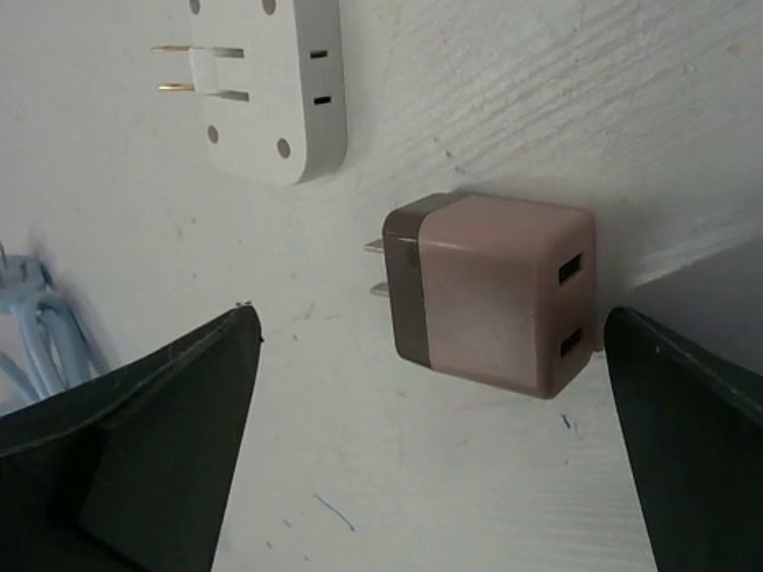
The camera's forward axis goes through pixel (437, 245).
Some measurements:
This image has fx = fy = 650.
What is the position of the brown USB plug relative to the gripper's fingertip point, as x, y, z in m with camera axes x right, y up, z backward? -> [0.013, 0.012, 0.012]
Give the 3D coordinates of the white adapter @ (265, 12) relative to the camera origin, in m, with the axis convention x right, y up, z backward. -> [-0.047, 0.063, -0.175]
